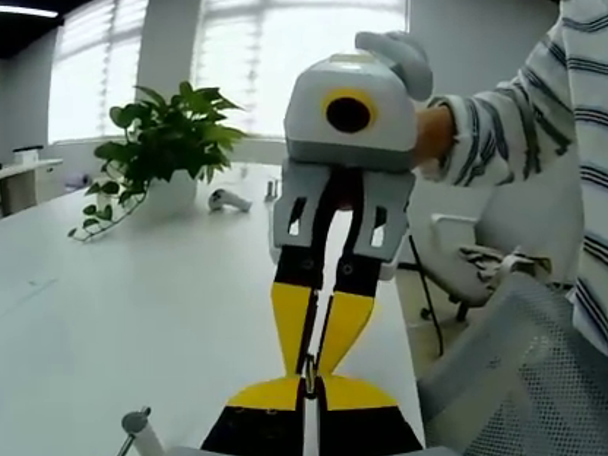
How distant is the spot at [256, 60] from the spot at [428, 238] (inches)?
Close to 73.4 in.
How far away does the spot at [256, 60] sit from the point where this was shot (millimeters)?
Close to 2216 mm.
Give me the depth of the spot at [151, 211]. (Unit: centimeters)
Roughly 76.4 cm from the viewpoint.
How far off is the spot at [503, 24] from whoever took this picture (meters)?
Roughly 1.655 m.
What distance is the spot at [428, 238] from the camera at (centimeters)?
Somewhere near 159.6 cm.
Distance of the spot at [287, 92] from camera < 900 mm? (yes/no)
No
